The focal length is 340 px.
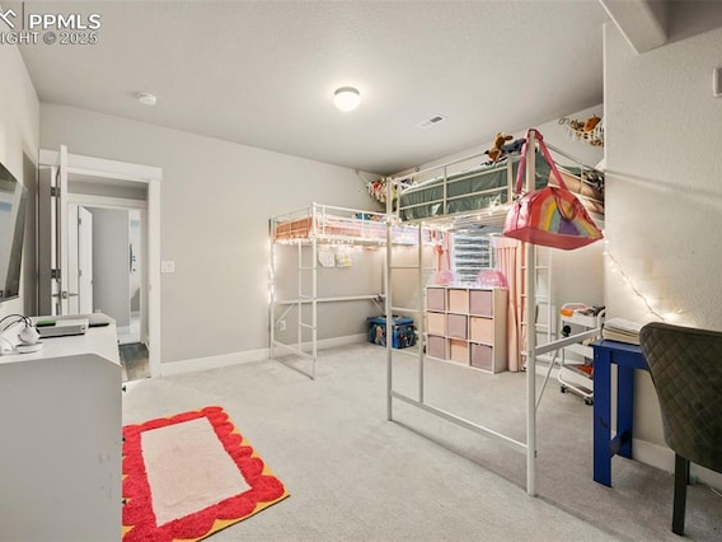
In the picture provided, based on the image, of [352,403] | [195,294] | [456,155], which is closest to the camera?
[352,403]

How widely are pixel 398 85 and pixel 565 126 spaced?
1.85 meters

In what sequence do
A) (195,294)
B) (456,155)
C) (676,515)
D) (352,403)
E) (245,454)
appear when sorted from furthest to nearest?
(456,155)
(195,294)
(352,403)
(245,454)
(676,515)

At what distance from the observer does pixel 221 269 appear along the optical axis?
3.93 metres

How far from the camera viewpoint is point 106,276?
18.8ft

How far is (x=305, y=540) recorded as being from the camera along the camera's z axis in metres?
1.43

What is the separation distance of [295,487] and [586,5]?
3188 mm

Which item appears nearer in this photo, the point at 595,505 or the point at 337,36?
the point at 595,505

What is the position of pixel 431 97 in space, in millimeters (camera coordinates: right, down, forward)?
(622, -1548, 3043)

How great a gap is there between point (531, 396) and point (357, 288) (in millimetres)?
3651

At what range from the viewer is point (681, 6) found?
1942mm

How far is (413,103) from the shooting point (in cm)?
315

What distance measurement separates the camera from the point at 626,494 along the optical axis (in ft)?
5.77

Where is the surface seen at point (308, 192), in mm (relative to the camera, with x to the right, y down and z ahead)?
(-745, -1087, 4677)

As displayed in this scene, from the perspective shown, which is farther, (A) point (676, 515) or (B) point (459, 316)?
(B) point (459, 316)

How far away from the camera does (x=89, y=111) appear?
3.14 m

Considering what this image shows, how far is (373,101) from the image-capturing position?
121 inches

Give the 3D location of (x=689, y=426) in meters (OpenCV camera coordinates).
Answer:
(1.29, 0.61, 1.38)

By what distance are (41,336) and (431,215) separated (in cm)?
223

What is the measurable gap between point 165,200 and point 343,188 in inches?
95.5

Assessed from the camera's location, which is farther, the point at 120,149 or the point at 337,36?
the point at 120,149

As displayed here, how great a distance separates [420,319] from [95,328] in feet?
6.36

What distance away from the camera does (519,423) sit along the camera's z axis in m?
2.51
